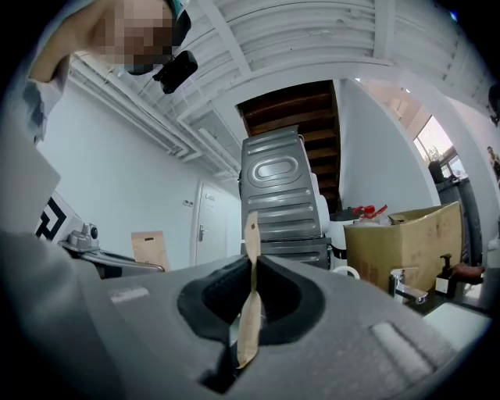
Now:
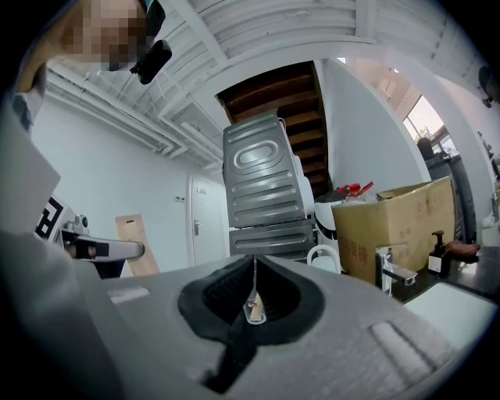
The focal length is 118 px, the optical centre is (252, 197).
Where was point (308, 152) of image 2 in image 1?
[321, 169]
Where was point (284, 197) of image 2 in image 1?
[301, 214]
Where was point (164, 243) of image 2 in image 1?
[167, 245]
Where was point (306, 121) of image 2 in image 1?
[321, 138]
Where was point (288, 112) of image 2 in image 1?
[305, 128]
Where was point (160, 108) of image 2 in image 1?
[180, 112]
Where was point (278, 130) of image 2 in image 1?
[298, 146]
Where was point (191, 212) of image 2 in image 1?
[197, 218]
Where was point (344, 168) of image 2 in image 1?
[355, 187]
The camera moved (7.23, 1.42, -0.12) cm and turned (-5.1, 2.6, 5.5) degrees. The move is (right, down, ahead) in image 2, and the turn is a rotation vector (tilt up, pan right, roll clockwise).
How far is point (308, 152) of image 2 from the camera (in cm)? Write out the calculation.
Match in image 1: (321, 169)
Lens distortion: too large to triangulate
Depth ~ 180.4 cm
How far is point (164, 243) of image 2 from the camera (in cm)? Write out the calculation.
Match in image 1: (167, 245)
Lens distortion: too large to triangulate
Depth ~ 156.4 cm
